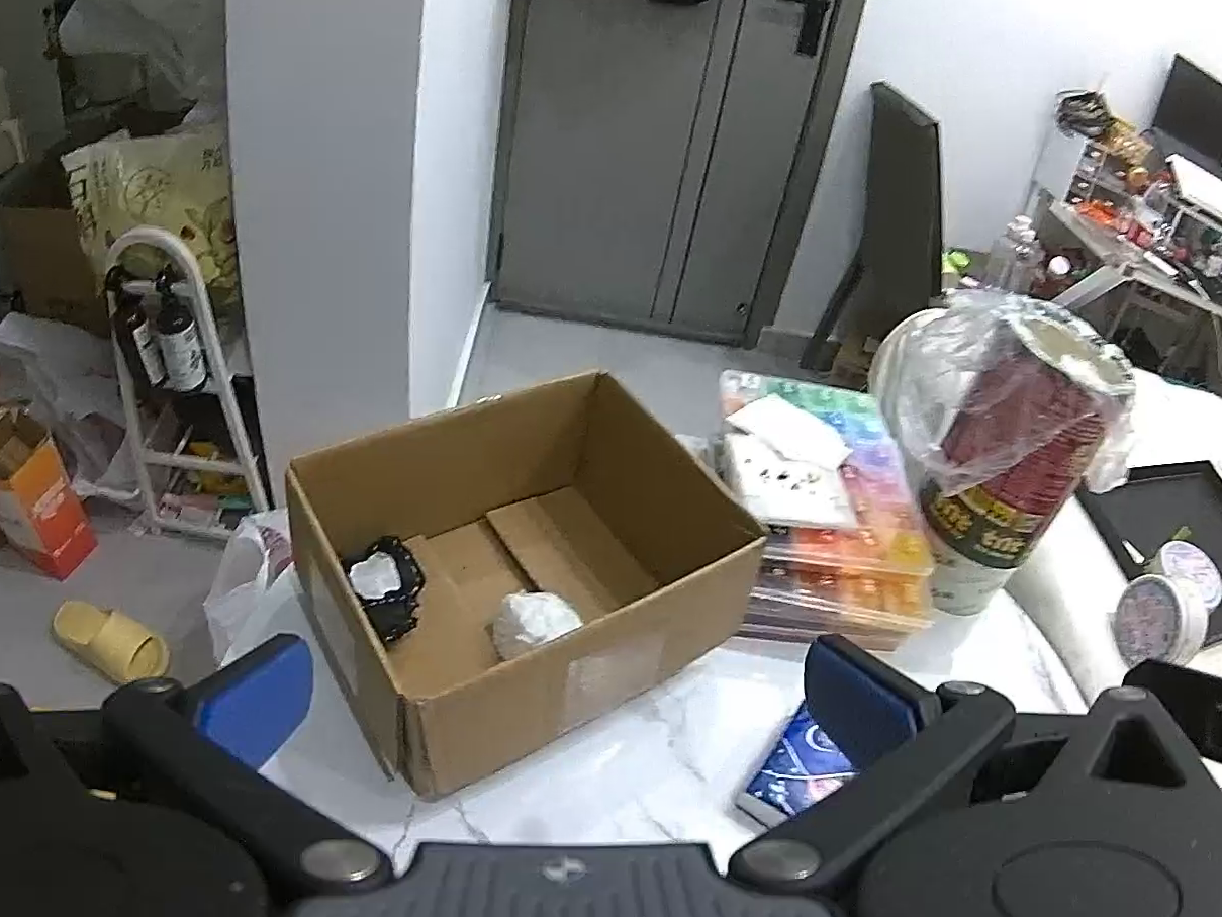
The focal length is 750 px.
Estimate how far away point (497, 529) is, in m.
0.472
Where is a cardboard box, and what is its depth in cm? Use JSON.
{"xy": [549, 486], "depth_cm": 50.1}
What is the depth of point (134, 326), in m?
0.943
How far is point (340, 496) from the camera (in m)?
0.400
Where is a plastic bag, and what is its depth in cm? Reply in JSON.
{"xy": [1004, 368], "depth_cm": 38.4}
